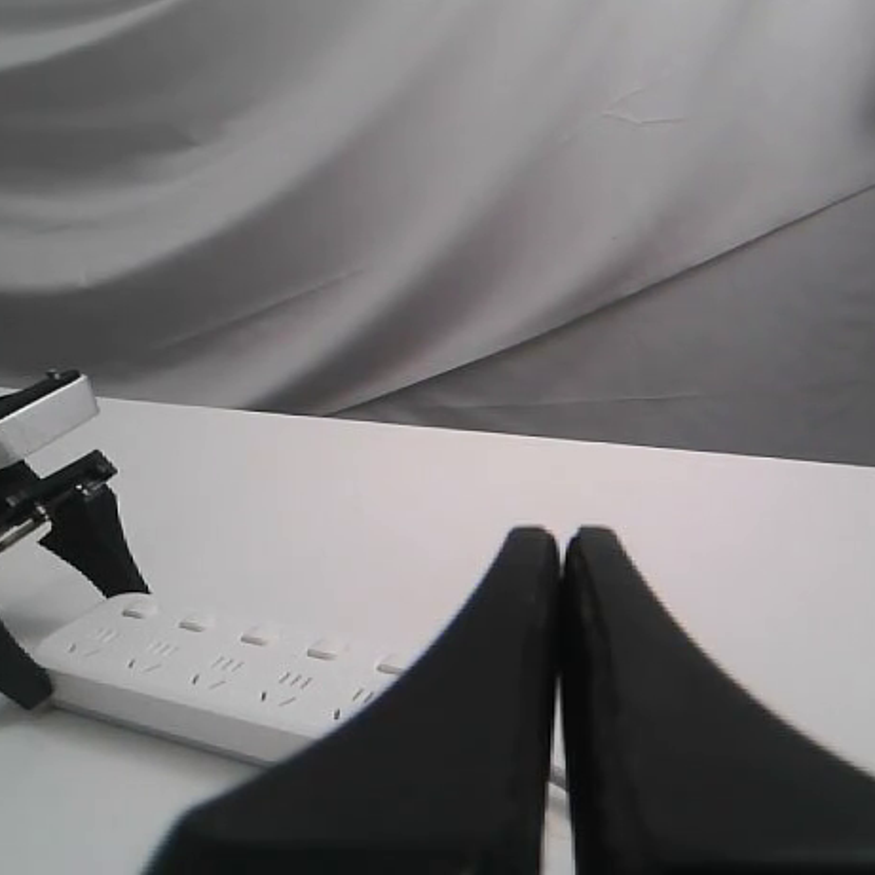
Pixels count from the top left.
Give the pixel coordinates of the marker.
not in frame
